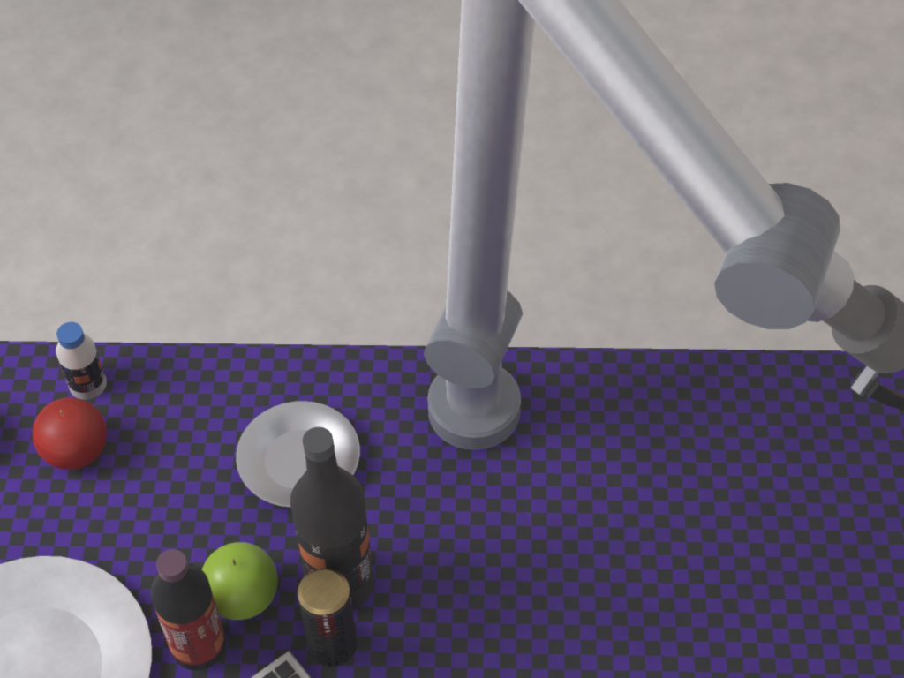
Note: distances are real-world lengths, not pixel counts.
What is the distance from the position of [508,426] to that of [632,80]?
26.54 inches

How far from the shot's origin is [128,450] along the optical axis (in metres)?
1.929

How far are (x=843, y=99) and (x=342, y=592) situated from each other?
2088 mm

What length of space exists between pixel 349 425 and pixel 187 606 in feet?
1.150

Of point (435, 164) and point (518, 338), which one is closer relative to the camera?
point (518, 338)

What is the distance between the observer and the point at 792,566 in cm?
182.8

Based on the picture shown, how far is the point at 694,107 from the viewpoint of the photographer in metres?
1.327

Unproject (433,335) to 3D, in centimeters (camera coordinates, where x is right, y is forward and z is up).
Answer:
(-2.1, 179.3, 0.3)

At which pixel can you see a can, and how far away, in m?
(327, 616), 1.663 m

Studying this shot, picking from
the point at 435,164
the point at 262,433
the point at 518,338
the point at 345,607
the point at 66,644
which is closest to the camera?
the point at 345,607

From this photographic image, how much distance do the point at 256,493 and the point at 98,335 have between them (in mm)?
1280

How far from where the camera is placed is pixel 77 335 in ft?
6.216

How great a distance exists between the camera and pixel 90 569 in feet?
5.968

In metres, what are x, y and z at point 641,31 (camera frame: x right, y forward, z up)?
(0.154, 1.328, 0.250)

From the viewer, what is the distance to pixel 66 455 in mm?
1864

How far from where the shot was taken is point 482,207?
5.208 ft

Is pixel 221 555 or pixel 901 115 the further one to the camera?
pixel 901 115

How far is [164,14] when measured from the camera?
3.559 meters
